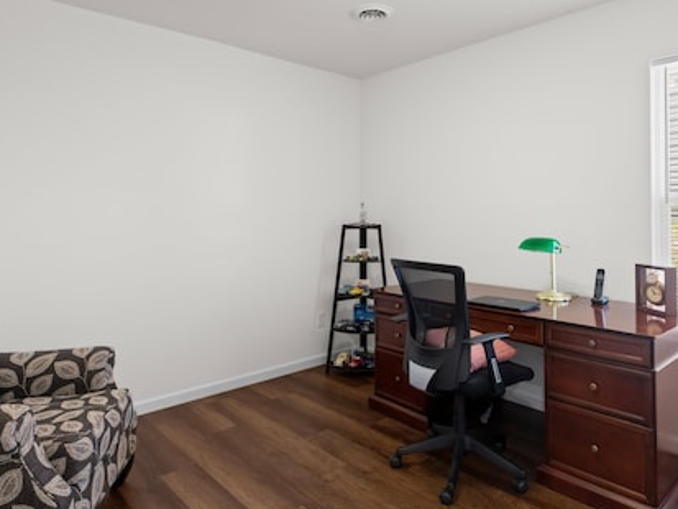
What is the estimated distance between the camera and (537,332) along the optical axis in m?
2.37

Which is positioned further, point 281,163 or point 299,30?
point 281,163

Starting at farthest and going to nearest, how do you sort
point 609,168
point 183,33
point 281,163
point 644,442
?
point 281,163 → point 183,33 → point 609,168 → point 644,442

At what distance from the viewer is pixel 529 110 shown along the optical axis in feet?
9.96

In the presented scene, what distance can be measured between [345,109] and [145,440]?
2955 millimetres

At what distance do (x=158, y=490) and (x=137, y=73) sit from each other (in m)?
2.42

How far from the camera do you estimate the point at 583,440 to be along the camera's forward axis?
221 cm

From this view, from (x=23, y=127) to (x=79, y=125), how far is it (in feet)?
0.93

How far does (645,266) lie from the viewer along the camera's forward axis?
2356 millimetres

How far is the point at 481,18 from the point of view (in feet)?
9.47

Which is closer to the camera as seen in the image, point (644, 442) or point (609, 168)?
point (644, 442)

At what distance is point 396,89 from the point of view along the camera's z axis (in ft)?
13.0

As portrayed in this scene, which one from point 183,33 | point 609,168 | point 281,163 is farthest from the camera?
point 281,163

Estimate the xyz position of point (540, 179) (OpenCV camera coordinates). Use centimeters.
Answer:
(130, -48, 302)

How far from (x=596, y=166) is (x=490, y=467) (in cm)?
178

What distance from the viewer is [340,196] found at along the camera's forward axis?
4.24 meters

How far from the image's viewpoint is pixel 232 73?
3509 millimetres

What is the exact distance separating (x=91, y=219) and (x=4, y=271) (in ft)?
1.71

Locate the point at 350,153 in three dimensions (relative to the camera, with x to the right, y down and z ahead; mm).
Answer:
(110, -916, 4291)

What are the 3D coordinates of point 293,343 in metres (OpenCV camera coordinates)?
(-0.37, 0.73, 4.06)

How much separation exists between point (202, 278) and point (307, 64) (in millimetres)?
1903

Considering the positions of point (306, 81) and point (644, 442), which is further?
point (306, 81)

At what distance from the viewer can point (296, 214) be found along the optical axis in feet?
13.0
